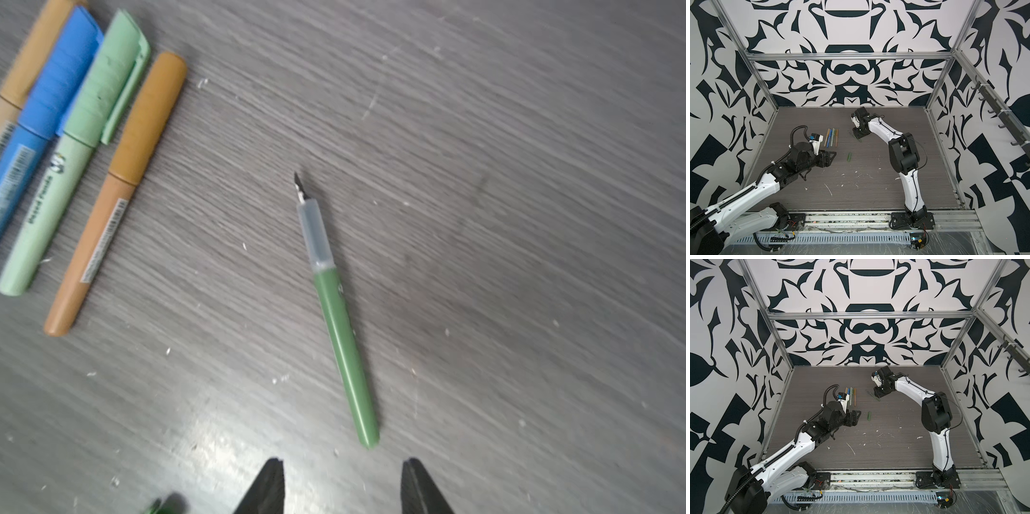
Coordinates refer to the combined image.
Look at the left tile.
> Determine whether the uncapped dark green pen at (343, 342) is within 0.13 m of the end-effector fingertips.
yes
